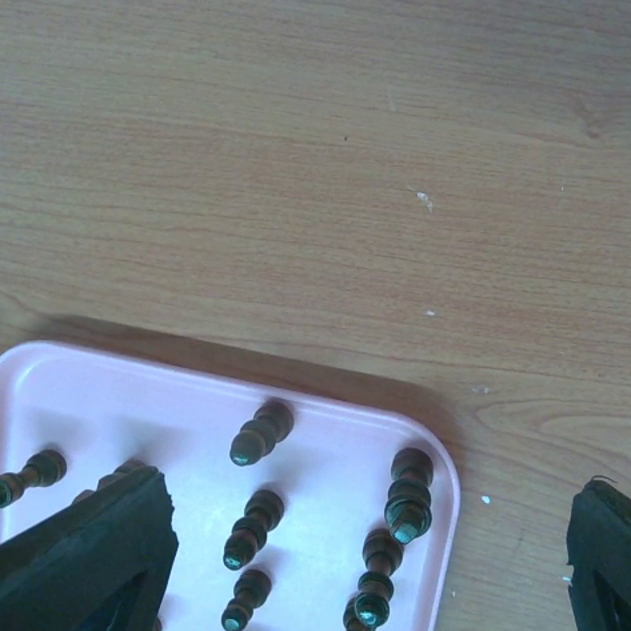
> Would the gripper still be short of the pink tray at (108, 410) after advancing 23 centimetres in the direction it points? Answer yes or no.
No.
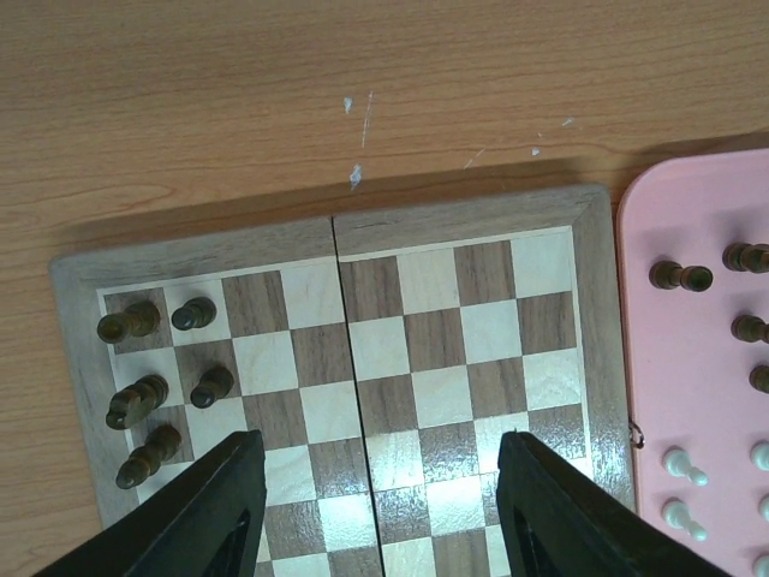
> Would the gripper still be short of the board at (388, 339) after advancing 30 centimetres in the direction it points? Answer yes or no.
No.
